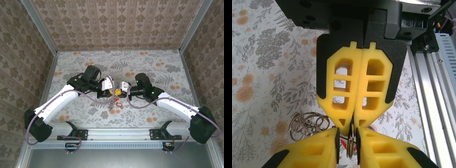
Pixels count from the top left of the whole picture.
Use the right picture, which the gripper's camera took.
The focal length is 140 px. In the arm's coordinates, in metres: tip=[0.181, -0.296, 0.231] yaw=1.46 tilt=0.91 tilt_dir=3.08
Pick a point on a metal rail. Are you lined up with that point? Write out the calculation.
Metal rail: at (431, 80)
Going straight down, the gripper lands at: (347, 133)
Error right in the picture ≈ 0.201 m
Error up in the picture ≈ 0.148 m
Picture right, in the arm's axes = (cos(yaw), sin(yaw)) = (cos(1.46), sin(1.46)) = (0.111, 0.994)
Picture up, in the arm's axes = (-sin(yaw), cos(yaw)) = (-0.994, 0.111)
Move = error right × picture right + error up × picture up = 0.201 × (0.111, 0.994) + 0.148 × (-0.994, 0.111) = (-0.125, 0.216) m
Goal = tip + move = (0.181, -0.296) + (-0.125, 0.216) = (0.056, -0.080) m
Distance to move = √((-0.125)² + 0.216²) = 0.250 m
Lined up (within 0.02 m)? 0.250 ≥ 0.02, so no
